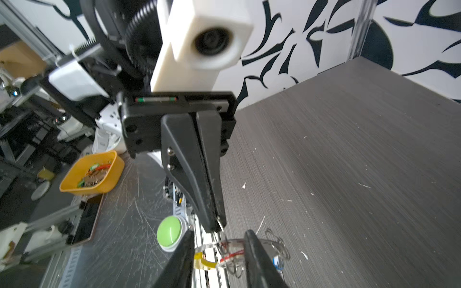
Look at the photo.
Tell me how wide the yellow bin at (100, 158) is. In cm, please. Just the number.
25.6

